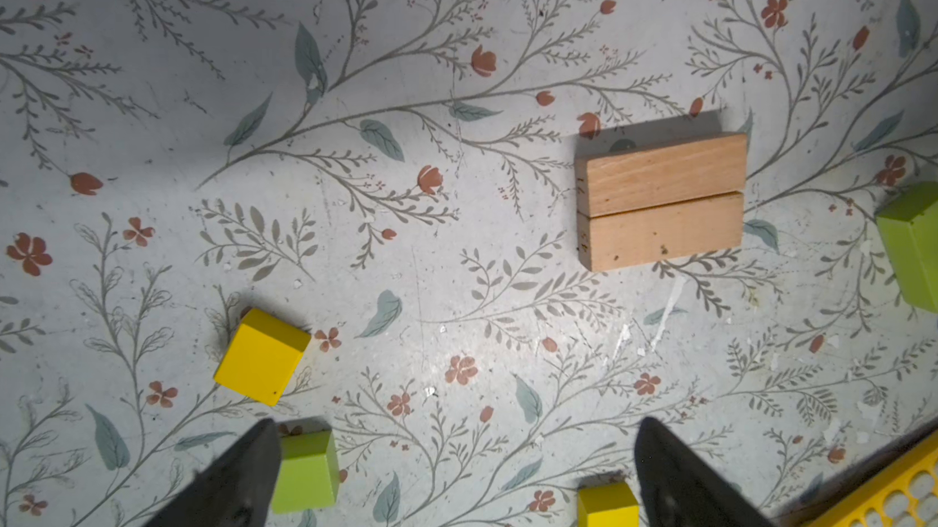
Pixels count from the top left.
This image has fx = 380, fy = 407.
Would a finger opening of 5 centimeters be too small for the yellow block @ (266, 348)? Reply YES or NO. NO
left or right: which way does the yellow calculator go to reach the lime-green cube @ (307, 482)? Left
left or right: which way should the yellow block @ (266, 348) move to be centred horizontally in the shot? Right
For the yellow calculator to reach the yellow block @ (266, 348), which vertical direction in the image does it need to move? Up
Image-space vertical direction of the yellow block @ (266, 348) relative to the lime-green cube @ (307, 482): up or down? Up
